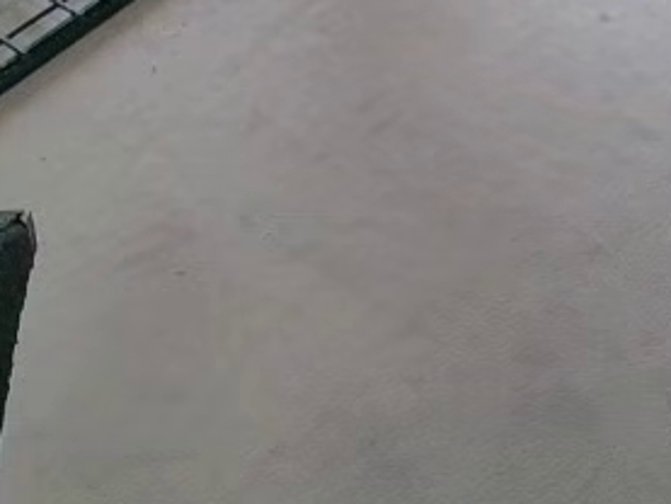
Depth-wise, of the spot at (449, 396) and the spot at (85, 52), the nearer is the spot at (449, 396).
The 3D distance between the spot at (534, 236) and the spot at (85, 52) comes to 8.5 cm.
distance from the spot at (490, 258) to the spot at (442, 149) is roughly 2.3 cm
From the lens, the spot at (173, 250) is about 14.8 cm away.
